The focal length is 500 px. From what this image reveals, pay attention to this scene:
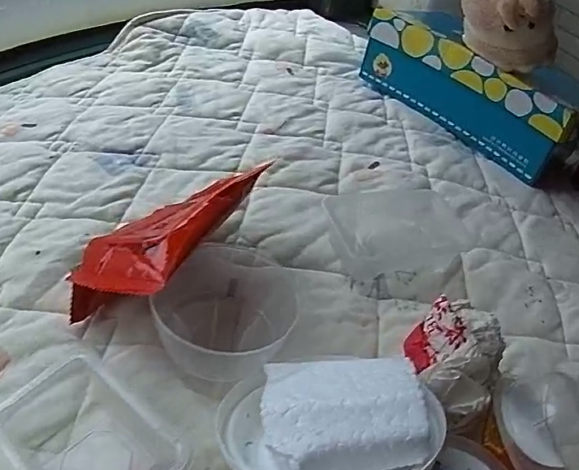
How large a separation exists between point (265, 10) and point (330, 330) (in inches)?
20.52

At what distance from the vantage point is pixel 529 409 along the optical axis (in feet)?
0.68

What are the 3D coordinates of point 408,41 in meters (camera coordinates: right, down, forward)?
(0.119, -0.198, 0.467)

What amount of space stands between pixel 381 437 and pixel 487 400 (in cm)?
7.2

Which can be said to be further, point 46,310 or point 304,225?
point 304,225

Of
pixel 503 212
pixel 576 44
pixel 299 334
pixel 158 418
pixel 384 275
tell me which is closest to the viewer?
pixel 158 418

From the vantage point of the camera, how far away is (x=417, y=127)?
1.573 ft

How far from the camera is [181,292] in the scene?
27.1 centimetres

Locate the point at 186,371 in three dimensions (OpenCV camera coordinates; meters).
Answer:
(-0.050, 0.066, 0.234)

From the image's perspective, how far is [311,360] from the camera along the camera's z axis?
252 mm

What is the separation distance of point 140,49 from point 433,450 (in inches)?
19.24

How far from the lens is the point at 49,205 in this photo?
310 mm

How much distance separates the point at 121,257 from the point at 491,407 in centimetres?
19.1

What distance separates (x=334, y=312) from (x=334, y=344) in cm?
2.3

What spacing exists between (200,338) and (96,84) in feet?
1.05

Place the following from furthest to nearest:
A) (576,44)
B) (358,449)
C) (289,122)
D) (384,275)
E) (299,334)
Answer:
1. (576,44)
2. (289,122)
3. (384,275)
4. (299,334)
5. (358,449)

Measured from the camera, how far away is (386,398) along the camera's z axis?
0.17 metres

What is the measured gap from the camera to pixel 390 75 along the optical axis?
19.93 inches

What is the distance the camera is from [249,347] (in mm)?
251

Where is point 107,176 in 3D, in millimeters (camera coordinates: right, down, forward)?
(-128, -46, 342)

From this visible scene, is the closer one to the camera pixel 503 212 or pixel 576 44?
pixel 503 212

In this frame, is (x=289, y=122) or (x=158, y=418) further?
(x=289, y=122)

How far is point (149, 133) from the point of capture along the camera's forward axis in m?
0.39
